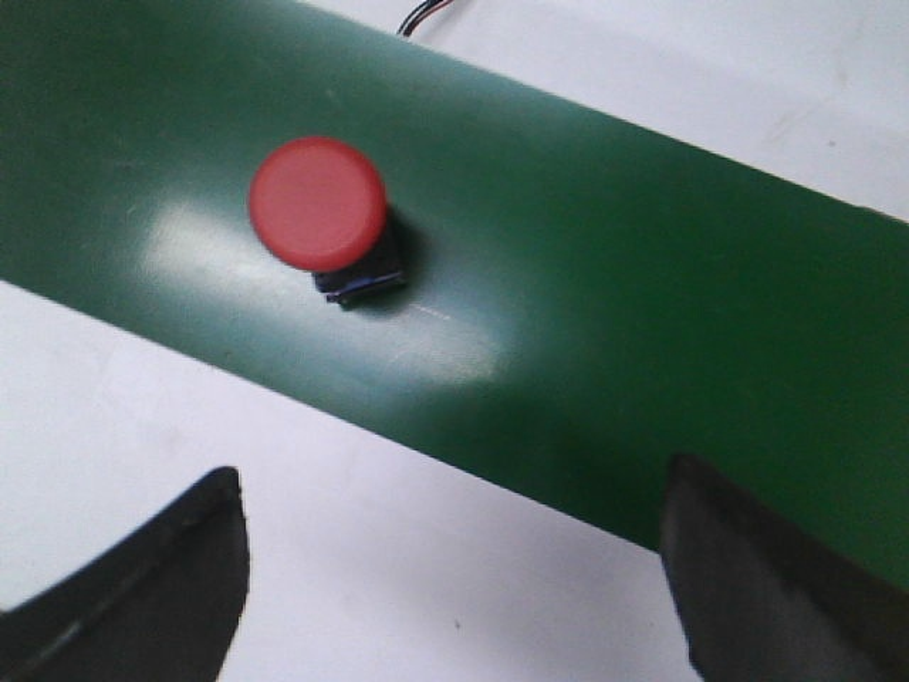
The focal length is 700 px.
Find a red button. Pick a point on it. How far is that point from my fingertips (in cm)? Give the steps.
Where the fingertips would meet: at (468, 516), depth: about 11.7 cm
Red button: at (317, 192), depth: about 17.2 cm
Forward = object depth - fingertip depth = 17.2 - 11.7 = 5.5 cm
Right of the fingertips: about -3.6 cm
Down from the fingertips: about -6.4 cm
Distance = sqrt(forward^2 + right^2 + down^2) = sqrt(5.5^2 + (-3.6)^2 + (-6.4)^2) = 9.2 cm
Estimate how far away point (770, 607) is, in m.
0.081
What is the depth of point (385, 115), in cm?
26.9
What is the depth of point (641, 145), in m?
0.267
